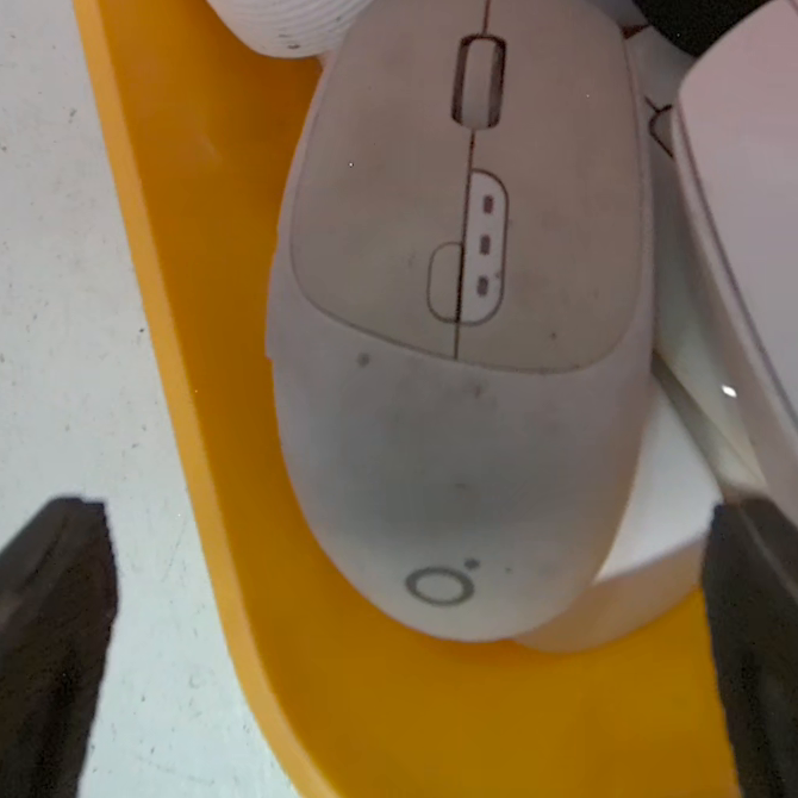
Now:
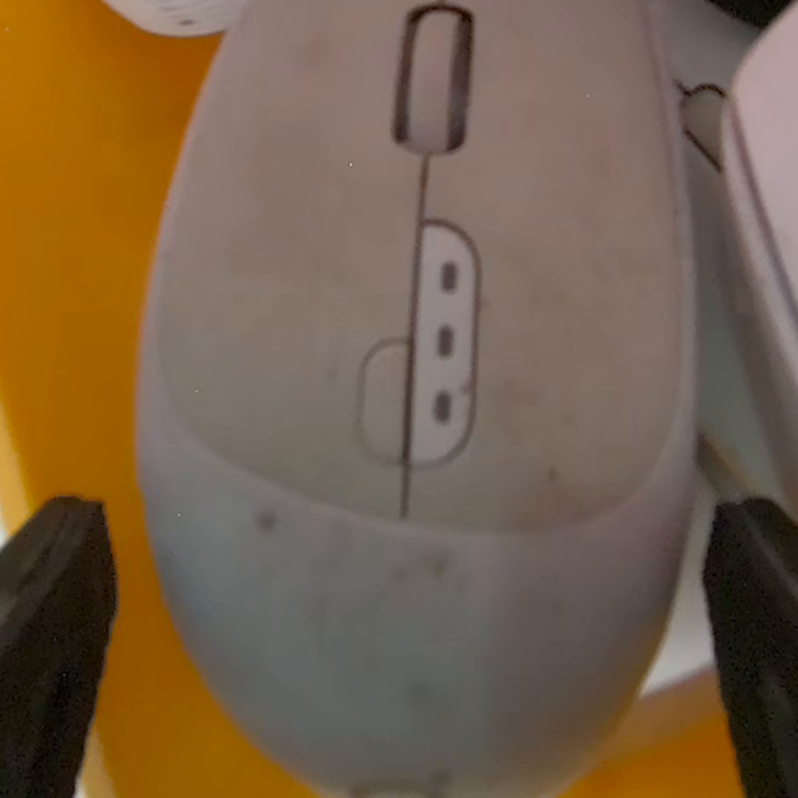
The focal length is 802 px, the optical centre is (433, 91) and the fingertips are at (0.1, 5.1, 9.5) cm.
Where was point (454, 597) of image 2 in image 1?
[486, 414]
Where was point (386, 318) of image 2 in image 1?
[446, 229]
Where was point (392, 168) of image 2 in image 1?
[450, 136]
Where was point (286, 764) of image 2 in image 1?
[359, 566]
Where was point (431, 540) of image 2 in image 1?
[472, 373]
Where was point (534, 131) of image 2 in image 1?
[546, 116]
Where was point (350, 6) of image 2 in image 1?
[422, 32]
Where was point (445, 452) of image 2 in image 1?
[483, 315]
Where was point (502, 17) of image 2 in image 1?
[525, 44]
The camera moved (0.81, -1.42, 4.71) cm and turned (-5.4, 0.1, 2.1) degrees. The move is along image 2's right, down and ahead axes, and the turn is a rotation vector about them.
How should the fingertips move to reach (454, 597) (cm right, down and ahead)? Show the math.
In image 1: (486, 414)
Lens distortion: small
Corrected for the turn = (486, 414) rotated by (5.4, -0.1, -2.1) degrees = (493, 327)
Parallax in y = 327 − 597 = -270 px
Pixels from centre = 327 − 91 = 236 px
Depth = (focal length × move down − pixels from centre × move ahead) ÷ parallax = (802 × (-1.42) − 236 × 4.71) ÷ (-270) = (-1138.84 − 1111.56) ÷ (-270) = -2250.4 ÷ (-270) = 8.3 cm
Right of the camera ≈ 0.2 cm
Down from the camera ≈ 4.9 cm
From the fingertips = (right, down, depth) − fingertips = (0.2, 4.9, 8.3) − (0.1, 5.1, 9.5) = (0.1, -0.2, -1.2) cm
If I closed now, would that point be between the fingertips? yes
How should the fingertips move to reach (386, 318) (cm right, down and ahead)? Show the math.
In image 1: (446, 229)
Lens distortion: small
Corrected for the turn = (446, 229) rotated by (5.4, -0.1, -2.1) degrees = (448, 152)
Parallax in y = 152 − 318 = -166 px
Pixels from centre = 152 − 91 = 61 px
Depth = (focal length × move down − pixels from centre × move ahead) ÷ parallax = (802 × (-1.42) − 61 × 4.71) ÷ (-166) = (-1138.84 − 287.31) ÷ (-166) = -1426.15 ÷ (-166) = 8.6 cm
Right of the camera = (x − centre x) × depth ÷ focal length = (386 − 433) × 8.6 ÷ 802 = -0.5 cm
Down from the camera = (y − centre y) × depth ÷ focal length = (318 − 91) × 8.6 ÷ 802 = 2.4 cm
From the fingertips = (right, down, depth) − fingertips = (-0.5, 2.4, 8.6) − (0.1, 5.1, 9.5) = (-0.6, -2.7, -0.9) cm
If I closed now, would that point be between the fingertips? no
